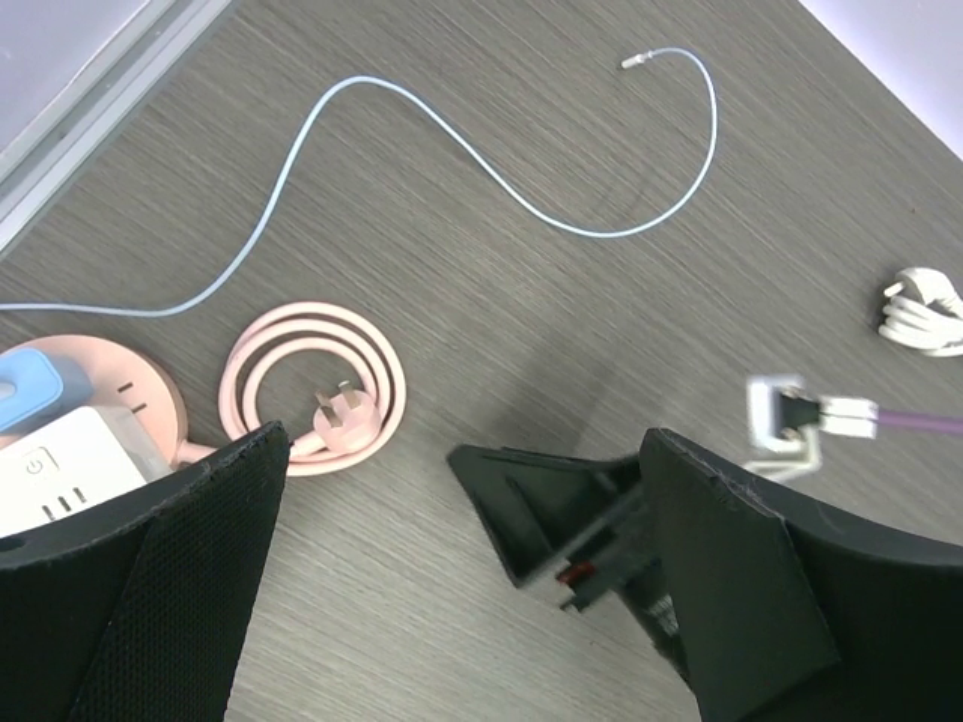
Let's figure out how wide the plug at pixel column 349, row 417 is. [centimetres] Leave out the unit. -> 3.7
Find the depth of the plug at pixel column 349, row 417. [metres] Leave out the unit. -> 0.340
